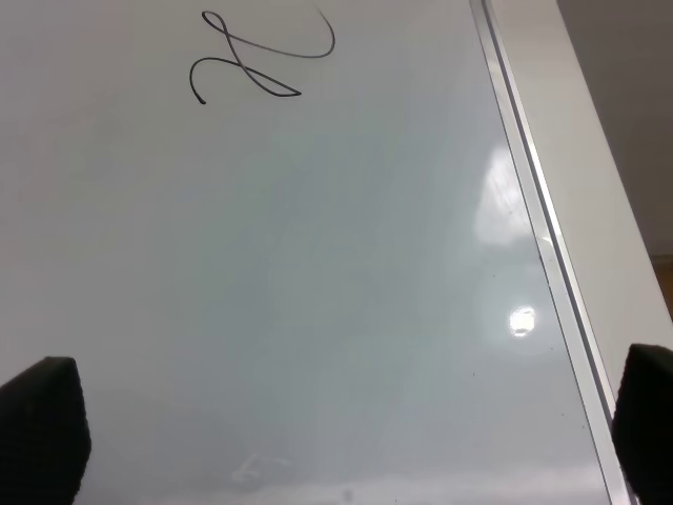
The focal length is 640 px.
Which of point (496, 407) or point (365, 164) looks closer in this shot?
point (496, 407)

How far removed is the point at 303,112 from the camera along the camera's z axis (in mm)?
557

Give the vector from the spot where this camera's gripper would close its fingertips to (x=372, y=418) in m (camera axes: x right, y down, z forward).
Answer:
(0.018, 0.071, 0.271)

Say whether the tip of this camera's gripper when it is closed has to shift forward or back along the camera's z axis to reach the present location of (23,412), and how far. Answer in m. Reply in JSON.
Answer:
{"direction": "back", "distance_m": 0.024}

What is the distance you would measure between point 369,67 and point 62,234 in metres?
0.31

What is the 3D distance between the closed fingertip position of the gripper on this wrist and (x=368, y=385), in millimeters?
290

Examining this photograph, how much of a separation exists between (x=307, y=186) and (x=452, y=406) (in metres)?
0.20

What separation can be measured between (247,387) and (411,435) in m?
0.10

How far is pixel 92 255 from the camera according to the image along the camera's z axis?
1.497 feet

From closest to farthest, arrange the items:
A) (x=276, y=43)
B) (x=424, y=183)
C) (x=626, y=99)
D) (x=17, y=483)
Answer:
(x=17, y=483), (x=424, y=183), (x=276, y=43), (x=626, y=99)

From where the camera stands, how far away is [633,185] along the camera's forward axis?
118.3 cm

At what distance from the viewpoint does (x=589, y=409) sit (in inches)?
15.80

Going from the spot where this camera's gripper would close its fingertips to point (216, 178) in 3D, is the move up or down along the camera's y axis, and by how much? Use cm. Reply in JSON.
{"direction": "up", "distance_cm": 8.9}

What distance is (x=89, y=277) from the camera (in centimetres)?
44.5

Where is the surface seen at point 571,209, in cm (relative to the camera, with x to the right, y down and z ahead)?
(18.1, -3.4, 50.1)

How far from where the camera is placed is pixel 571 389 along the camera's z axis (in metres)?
0.41

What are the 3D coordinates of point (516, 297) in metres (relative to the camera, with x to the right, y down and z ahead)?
(0.124, 0.031, 0.449)

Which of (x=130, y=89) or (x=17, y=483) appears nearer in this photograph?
(x=17, y=483)

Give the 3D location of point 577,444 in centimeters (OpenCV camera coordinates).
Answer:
(14.3, 11.4, 38.7)

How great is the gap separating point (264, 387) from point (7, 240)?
219 mm

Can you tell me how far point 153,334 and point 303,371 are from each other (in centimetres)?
10.2

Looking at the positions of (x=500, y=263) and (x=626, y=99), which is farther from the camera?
(x=626, y=99)

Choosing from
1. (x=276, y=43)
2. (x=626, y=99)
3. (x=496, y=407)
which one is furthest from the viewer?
(x=626, y=99)

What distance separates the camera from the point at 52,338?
41.5 centimetres

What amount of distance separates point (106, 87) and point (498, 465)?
443 mm

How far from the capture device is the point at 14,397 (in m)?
0.10

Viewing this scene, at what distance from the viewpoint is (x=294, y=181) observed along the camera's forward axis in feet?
1.66
